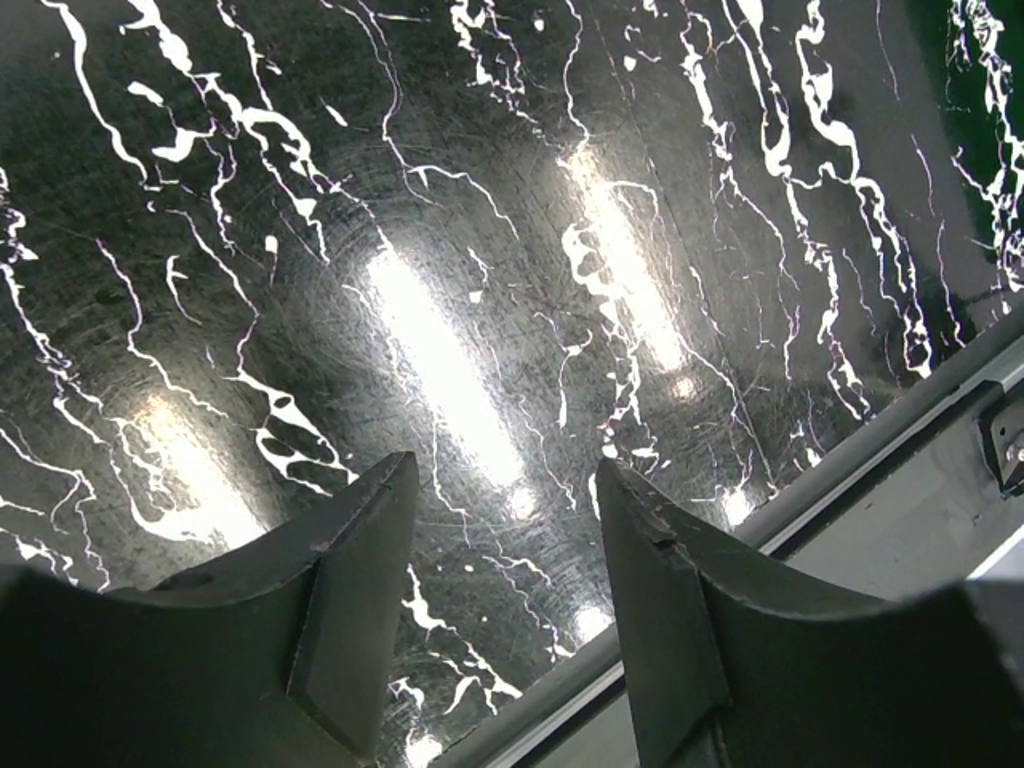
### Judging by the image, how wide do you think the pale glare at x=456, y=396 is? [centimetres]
About 2.4 centimetres.

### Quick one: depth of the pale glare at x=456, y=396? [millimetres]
I'd say 293 millimetres.

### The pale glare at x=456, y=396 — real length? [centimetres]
Around 12.6 centimetres long.

